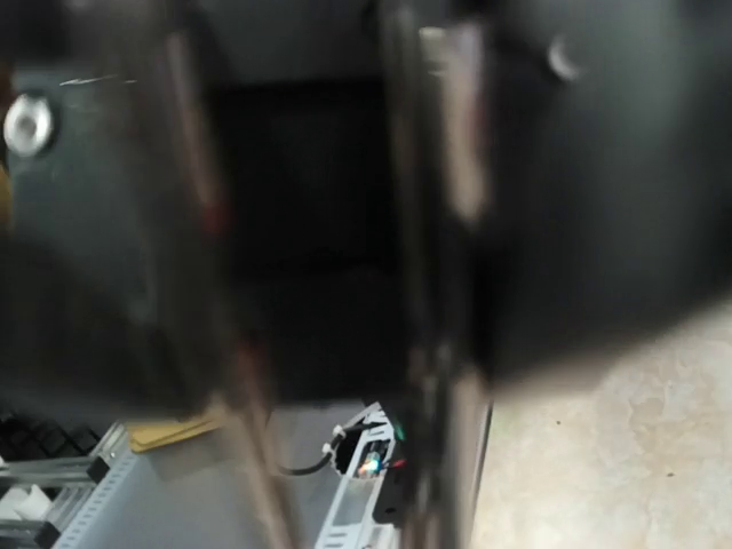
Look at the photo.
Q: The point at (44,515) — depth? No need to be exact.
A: about 27 inches
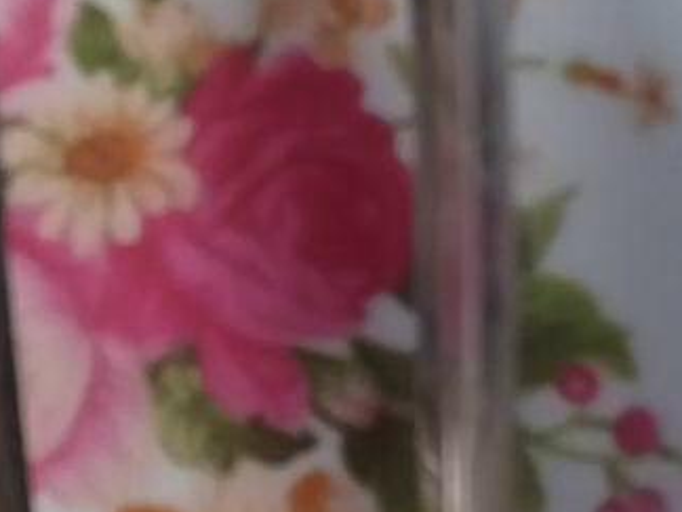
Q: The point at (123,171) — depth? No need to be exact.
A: about 4 inches
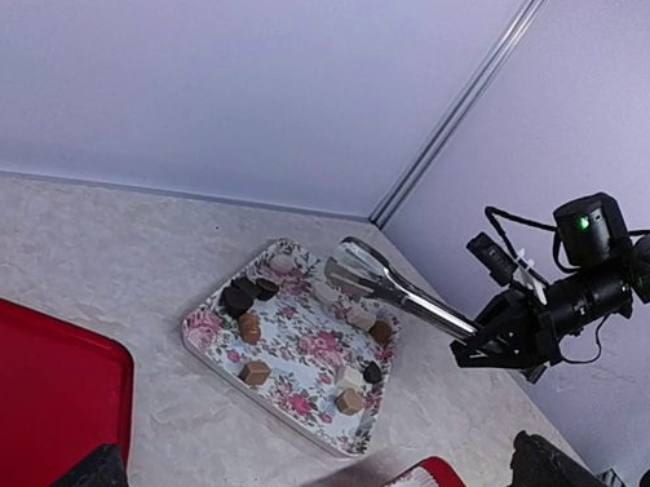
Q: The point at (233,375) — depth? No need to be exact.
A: about 16 inches
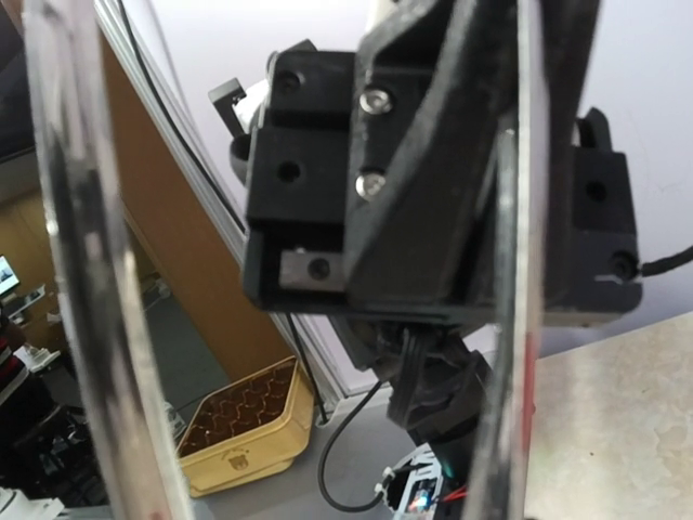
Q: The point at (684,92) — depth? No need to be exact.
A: about 20 inches
